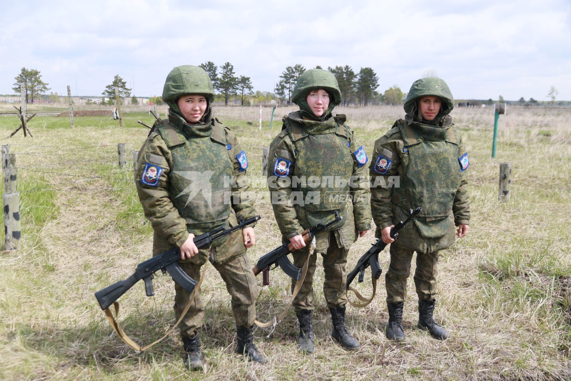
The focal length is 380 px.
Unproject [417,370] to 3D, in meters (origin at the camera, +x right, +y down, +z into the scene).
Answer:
(0.99, 1.35, 2.81)

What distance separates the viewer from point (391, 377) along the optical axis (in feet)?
9.10

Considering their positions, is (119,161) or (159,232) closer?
(159,232)

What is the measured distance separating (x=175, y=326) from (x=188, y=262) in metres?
0.47

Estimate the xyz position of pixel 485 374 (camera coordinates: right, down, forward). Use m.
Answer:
(1.47, 1.35, 2.77)

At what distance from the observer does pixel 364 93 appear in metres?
66.6

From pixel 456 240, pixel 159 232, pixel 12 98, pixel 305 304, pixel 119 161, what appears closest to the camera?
pixel 159 232

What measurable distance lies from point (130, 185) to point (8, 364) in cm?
443

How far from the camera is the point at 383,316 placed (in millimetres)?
3574

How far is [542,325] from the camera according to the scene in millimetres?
3252

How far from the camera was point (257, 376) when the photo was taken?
2.74m

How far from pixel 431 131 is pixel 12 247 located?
4938 mm

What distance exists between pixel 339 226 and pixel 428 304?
115 cm

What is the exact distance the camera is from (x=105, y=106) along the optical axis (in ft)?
136

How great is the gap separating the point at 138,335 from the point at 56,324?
29.1 inches

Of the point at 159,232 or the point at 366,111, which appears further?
the point at 366,111

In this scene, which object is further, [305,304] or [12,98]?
[12,98]

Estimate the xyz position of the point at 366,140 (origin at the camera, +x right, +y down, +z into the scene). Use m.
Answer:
(2.98, -1.81, 13.77)

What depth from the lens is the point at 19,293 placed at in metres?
3.65

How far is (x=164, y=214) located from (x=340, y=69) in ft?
206

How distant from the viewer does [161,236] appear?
260 centimetres

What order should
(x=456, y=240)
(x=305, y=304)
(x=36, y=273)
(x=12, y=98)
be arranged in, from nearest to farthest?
1. (x=305, y=304)
2. (x=36, y=273)
3. (x=456, y=240)
4. (x=12, y=98)

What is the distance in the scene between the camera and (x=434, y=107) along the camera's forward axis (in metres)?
2.99
